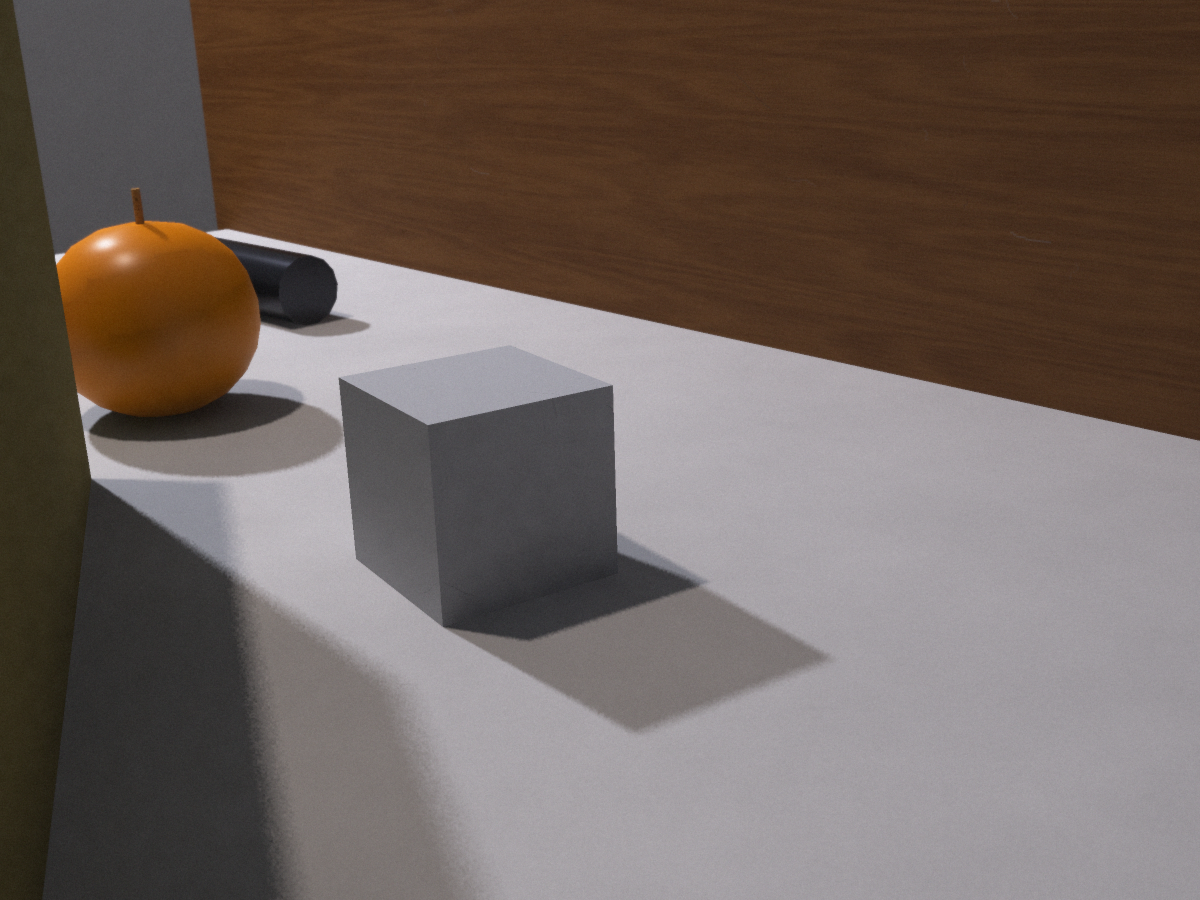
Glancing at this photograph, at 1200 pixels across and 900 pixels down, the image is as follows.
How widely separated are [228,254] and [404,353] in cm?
8.6

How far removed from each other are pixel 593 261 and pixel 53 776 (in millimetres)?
339

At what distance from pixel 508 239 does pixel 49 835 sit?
38.3cm

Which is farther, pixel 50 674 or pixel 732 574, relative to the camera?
pixel 732 574

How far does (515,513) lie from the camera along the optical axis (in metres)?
0.264

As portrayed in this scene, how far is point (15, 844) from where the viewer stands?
6.70 inches

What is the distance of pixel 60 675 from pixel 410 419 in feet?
0.255

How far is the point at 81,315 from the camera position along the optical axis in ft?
1.211

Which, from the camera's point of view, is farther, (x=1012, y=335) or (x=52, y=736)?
(x=1012, y=335)

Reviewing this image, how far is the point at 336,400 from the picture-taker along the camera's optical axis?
0.412m

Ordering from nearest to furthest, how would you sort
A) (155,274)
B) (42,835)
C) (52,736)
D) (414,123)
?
1. (42,835)
2. (52,736)
3. (155,274)
4. (414,123)

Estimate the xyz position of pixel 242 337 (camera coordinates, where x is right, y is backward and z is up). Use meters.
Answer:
(-0.105, -0.389, 0.033)

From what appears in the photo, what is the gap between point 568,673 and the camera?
24.2 centimetres

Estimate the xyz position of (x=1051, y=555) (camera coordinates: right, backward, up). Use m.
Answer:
(0.098, -0.286, -0.023)

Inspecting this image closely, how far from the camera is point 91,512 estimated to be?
0.326 m

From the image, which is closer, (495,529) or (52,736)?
(52,736)

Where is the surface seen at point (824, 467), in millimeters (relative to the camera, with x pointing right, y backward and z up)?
(58, -342, -5)

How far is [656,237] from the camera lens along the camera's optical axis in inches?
19.13

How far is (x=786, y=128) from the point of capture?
1.410ft

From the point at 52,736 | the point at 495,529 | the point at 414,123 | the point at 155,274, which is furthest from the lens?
the point at 414,123

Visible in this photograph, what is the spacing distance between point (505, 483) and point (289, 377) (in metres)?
0.199

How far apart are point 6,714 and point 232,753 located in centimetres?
4.9

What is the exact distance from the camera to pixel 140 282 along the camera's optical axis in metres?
0.369
